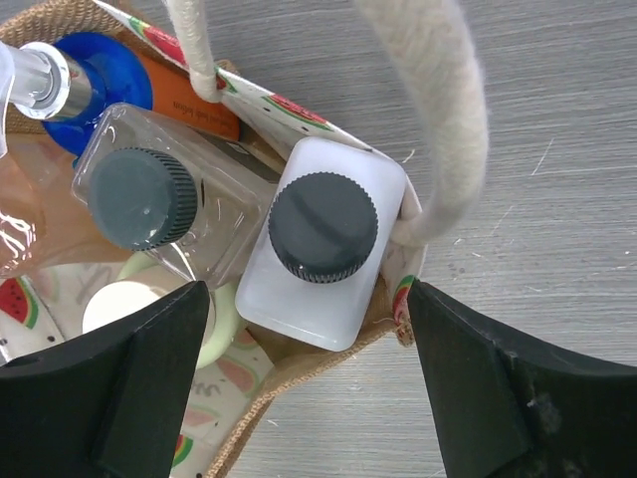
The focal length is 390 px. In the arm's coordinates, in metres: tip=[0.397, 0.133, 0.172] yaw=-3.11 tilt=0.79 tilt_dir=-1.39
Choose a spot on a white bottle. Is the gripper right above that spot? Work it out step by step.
White bottle: pixel (306, 286)
Going straight down, the gripper lands at: (307, 290)
Gap right in the image: about 0.000 m
Gap up in the image: about 0.003 m
Image right, in the arm's axes = (cos(yaw), sin(yaw)) = (cos(-3.11), sin(-3.11)) = (-1.000, -0.032)
Image up, in the arm's axes = (-sin(yaw), cos(yaw)) = (0.032, -1.000)
Move = gap right * image right + gap up * image up = 0.000 * (-1.000, -0.032) + 0.003 * (0.032, -1.000) = (0.000, -0.003) m
New position = tip + move = (0.397, 0.133) + (0.000, -0.003) = (0.397, 0.130) m
Length of the move = sqrt(0.000^2 + (-0.003)^2) = 0.003 m
Lined up (within 0.02 m)? 0.003 < 0.02, so yes
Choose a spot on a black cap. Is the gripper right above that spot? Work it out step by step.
Black cap: pixel (323, 219)
Going straight down, the gripper lands at: (307, 290)
Gap right in the image: about 0.008 m
Gap up in the image: about 0.028 m
Image right, in the arm's axes = (cos(yaw), sin(yaw)) = (cos(-3.11), sin(-3.11)) = (-1.000, -0.032)
Image up, in the arm's axes = (-sin(yaw), cos(yaw)) = (0.032, -1.000)
Move = gap right * image right + gap up * image up = 0.008 * (-1.000, -0.032) + 0.028 * (0.032, -1.000) = (-0.007, -0.028) m
New position = tip + move = (0.397, 0.133) + (-0.007, -0.028) = (0.390, 0.105) m
Length of the move = sqrt((-0.007)^2 + (-0.028)^2) = 0.029 m
Lined up (within 0.02 m)? 0.029 >= 0.02, so no
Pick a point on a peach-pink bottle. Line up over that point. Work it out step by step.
Peach-pink bottle: pixel (47, 228)
Going straight down, the gripper lands at: (307, 290)
Gap right in the image: about -0.111 m
Gap up in the image: about 0.024 m
Image right, in the arm's axes = (cos(yaw), sin(yaw)) = (cos(-3.11), sin(-3.11)) = (-1.000, -0.032)
Image up, in the arm's axes = (-sin(yaw), cos(yaw)) = (0.032, -1.000)
Move = gap right * image right + gap up * image up = -0.111 * (-1.000, -0.032) + 0.024 * (0.032, -1.000) = (0.112, -0.020) m
New position = tip + move = (0.397, 0.133) + (0.112, -0.020) = (0.509, 0.113) m
Length of the move = sqrt(0.112^2 + (-0.020)^2) = 0.114 m
Lined up before the move (within 0.02 m)? 0.114 >= 0.02, so no
